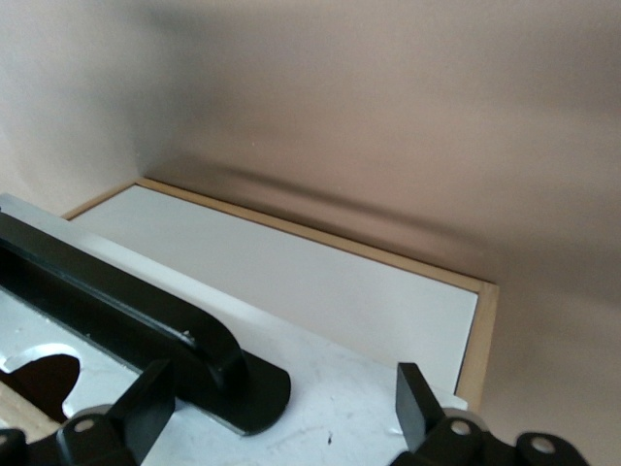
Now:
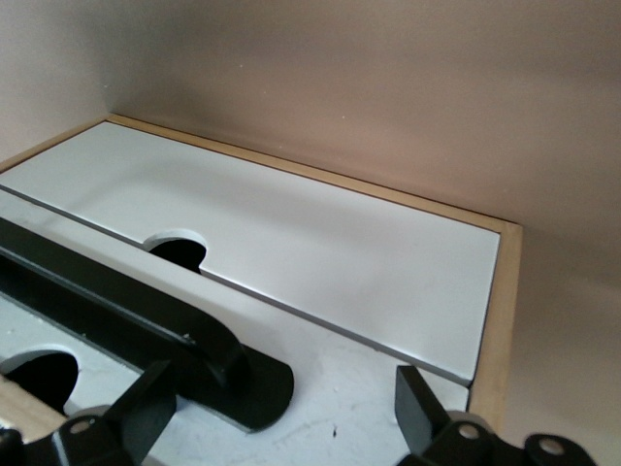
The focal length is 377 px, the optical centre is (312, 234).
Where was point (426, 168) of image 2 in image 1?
[412, 233]
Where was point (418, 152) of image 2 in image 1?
[405, 219]
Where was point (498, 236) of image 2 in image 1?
[476, 295]
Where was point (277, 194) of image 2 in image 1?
[281, 254]
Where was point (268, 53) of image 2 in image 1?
[275, 135]
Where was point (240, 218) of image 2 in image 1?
[247, 276]
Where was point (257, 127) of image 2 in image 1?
[266, 193]
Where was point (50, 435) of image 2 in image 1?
on the gripper
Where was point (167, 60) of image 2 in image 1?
[191, 136]
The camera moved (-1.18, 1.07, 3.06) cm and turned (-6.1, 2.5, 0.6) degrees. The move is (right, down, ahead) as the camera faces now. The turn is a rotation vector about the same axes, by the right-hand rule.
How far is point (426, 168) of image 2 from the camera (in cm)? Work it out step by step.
In image 1: (412, 233)
Lens distortion: small
Without the rotation = (412, 233) rotated by (6.1, -2.5, -0.6) degrees = (395, 192)
Parallax in x = 395 - 426 = -31 px
Pixels from centre = 395 - 312 = 83 px
Depth = (focal length * move right - pixels from centre * move ahead) / parallax = (377 * (-1.18) - 83 * 3.06) / (-31) = (-444.86 - 253.98) / (-31) = -698.84 / (-31) = 22.5 cm
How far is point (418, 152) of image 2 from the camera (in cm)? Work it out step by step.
In image 1: (405, 219)
Lens distortion: small
Without the rotation = (405, 219) rotated by (6.1, -2.5, -0.6) degrees = (388, 178)
Parallax in x = 388 - 418 = -30 px
Pixels from centre = 388 - 312 = 76 px
Depth = (focal length * move right - pixels from centre * move ahead) / parallax = (377 * (-1.18) - 76 * 3.06) / (-30) = (-444.86 - 232.56) / (-30) = -677.42 / (-30) = 22.6 cm
